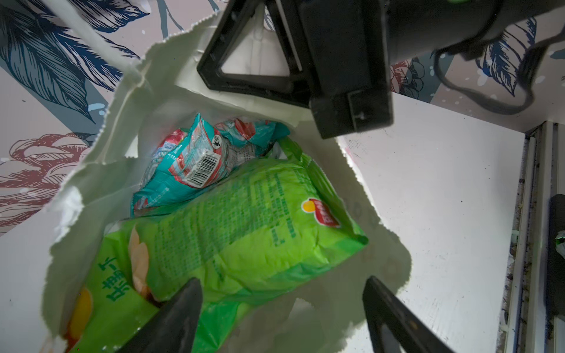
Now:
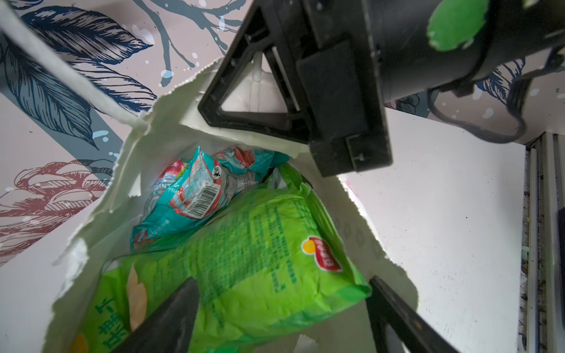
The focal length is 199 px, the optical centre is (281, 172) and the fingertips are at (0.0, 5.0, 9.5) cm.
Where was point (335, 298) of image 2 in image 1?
[333, 250]
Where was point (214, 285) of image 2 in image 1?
[214, 242]
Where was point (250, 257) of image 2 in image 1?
[250, 217]
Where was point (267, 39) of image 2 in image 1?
out of view
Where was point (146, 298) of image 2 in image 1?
[148, 256]
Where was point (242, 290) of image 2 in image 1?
[242, 246]
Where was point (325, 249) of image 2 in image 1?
[325, 209]
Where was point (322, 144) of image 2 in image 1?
[323, 102]
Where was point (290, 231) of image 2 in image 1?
[291, 193]
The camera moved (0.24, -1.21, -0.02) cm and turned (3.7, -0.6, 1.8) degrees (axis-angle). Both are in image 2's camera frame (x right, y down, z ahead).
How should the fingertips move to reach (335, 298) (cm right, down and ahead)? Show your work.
Same point in image 1: (333, 250)
Lens distortion: small
With the camera's turn undone = (333, 250) rotated by (-3.7, 0.6, -1.8) degrees = (339, 264)
Parallax in y = 264 - 298 = -34 px
Pixels from centre = 264 - 172 = 92 px
Depth = (focal length * move down - pixels from centre * move ahead) / parallax = (199 * (-1.21) - 92 * (-0.02)) / (-34) = (-240.79 - (-1.84)) / (-34) = -238.95 / (-34) = 7.0 cm
Right of the camera ~ 1.9 cm
Down from the camera ~ 4.2 cm
From the fingertips = (right, down, depth) - fingertips = (1.9, 4.2, 7.0) - (0.0, 5.0, 9.5) = (1.9, -0.8, -2.5) cm
Would closing now pinch that exact spot? no
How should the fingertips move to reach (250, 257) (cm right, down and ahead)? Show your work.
Same point in image 1: (250, 217)
Lens distortion: small
With the camera's turn undone = (250, 217) rotated by (-3.7, 0.6, -1.8) degrees = (253, 232)
Parallax in y = 232 - 257 = -25 px
Pixels from centre = 232 - 172 = 60 px
Depth = (focal length * move down - pixels from centre * move ahead) / parallax = (199 * (-1.21) - 60 * (-0.02)) / (-25) = (-240.79 - (-1.2)) / (-25) = -239.59 / (-25) = 9.6 cm
Right of the camera ~ -1.5 cm
Down from the camera ~ 3.9 cm
From the fingertips = (right, down, depth) - fingertips = (-1.5, 3.9, 9.6) - (0.0, 5.0, 9.5) = (-1.5, -1.1, 0.1) cm
Would closing now pinch that exact spot? maybe
